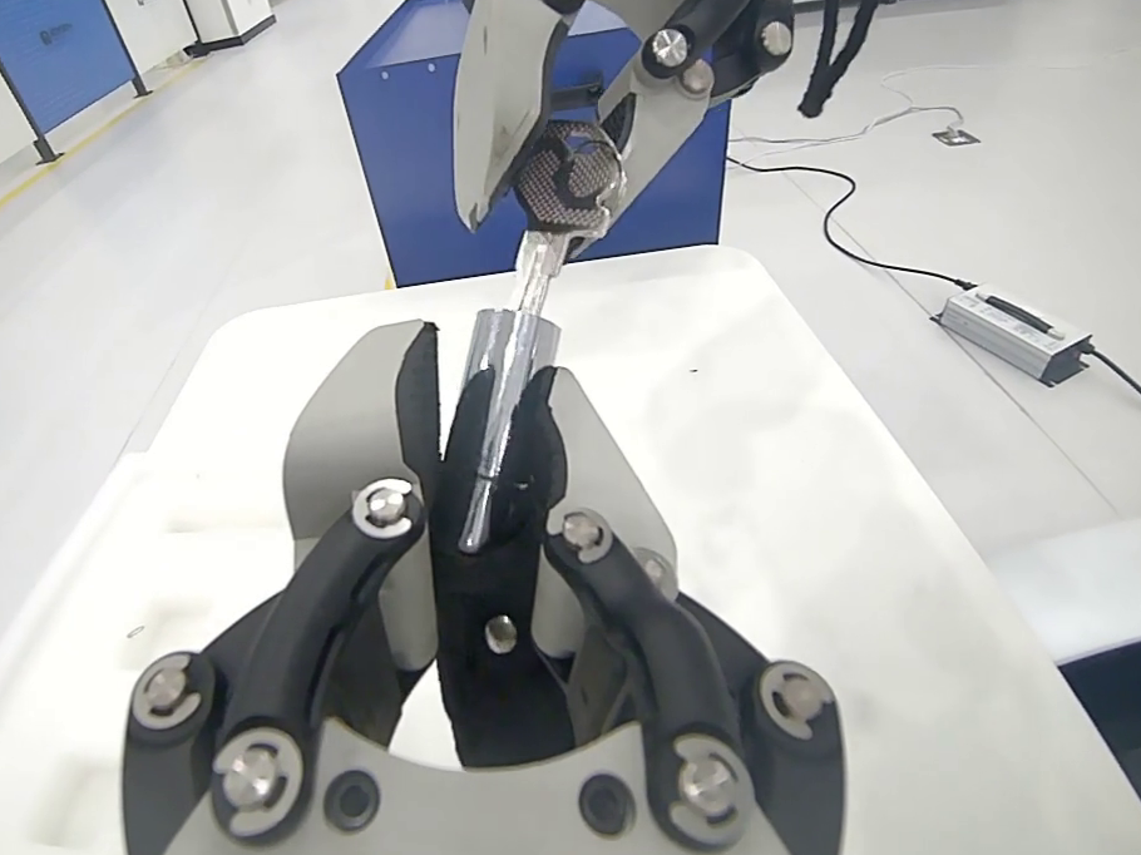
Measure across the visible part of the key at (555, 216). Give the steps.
Physical span ≈ 2.1 cm
Endpoints: (514, 191), (593, 240)
Span in pixels = √((593 - 514)² + (240 - 191)²) = 93 px
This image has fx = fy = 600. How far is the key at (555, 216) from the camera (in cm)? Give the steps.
Depth = focal length · physical span / span in pixels = 600 · 2.1 / 93 = 13.5 cm
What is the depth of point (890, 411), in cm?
120.8
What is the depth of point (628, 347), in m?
0.544
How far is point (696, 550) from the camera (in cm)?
37.8
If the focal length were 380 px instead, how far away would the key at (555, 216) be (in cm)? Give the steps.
Depth = focal length · physical span / span in pixels = 380 · 2.1 / 93 = 8.6 cm
